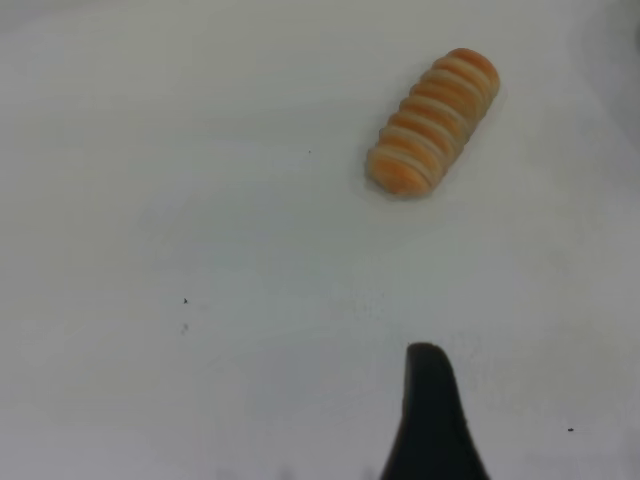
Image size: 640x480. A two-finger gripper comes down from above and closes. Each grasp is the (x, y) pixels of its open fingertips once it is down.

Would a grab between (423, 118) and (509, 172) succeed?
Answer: No

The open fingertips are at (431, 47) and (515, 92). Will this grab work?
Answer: No

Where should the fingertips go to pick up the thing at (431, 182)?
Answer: [[388, 106], [477, 151]]

